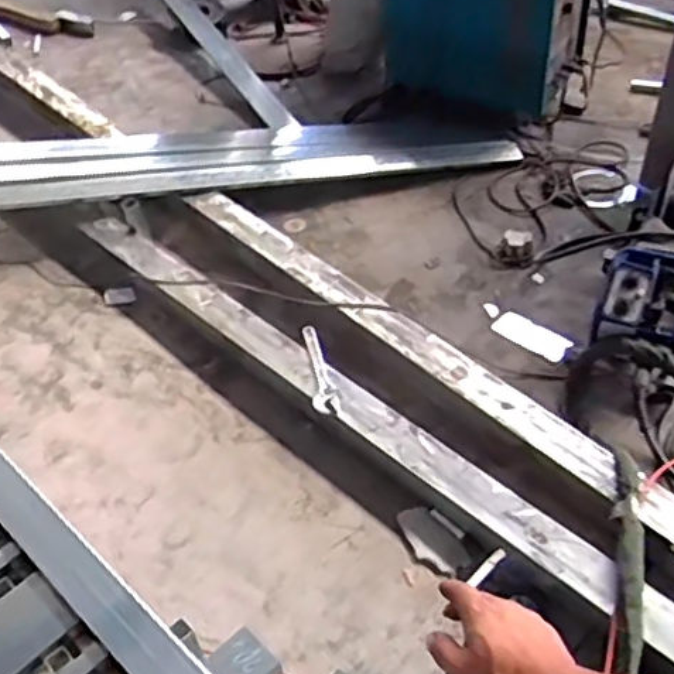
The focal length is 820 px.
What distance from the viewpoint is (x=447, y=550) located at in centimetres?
168.9

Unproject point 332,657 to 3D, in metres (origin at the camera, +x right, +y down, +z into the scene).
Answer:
(-0.008, 0.619, 1.561)

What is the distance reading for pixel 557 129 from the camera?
276.3cm

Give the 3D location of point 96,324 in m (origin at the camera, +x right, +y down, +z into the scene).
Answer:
(-0.661, -0.034, 2.254)

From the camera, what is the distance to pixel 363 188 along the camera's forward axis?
2.599 meters

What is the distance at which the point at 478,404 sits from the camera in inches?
73.48

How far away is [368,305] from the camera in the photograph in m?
2.072

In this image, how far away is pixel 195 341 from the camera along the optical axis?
2.198 m

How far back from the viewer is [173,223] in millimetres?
2479

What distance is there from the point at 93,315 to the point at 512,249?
3.905 ft

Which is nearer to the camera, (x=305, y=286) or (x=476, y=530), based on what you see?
(x=476, y=530)

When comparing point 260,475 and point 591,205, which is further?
point 591,205

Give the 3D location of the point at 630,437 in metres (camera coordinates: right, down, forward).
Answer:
(0.643, 0.221, 1.807)

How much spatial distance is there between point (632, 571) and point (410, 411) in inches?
28.84

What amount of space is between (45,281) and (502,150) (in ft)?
4.855

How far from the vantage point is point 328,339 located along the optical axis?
7.164 feet

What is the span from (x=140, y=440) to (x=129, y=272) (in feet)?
1.843

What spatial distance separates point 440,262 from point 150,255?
813 mm

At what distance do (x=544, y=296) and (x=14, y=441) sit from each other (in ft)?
4.725

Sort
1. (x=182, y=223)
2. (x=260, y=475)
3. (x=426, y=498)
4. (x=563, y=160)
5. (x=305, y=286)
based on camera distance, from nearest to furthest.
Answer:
(x=426, y=498)
(x=260, y=475)
(x=305, y=286)
(x=182, y=223)
(x=563, y=160)

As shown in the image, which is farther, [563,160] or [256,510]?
[563,160]

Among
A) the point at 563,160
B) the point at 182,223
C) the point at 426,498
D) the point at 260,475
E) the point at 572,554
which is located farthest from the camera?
the point at 563,160

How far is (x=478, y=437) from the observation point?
1.942m
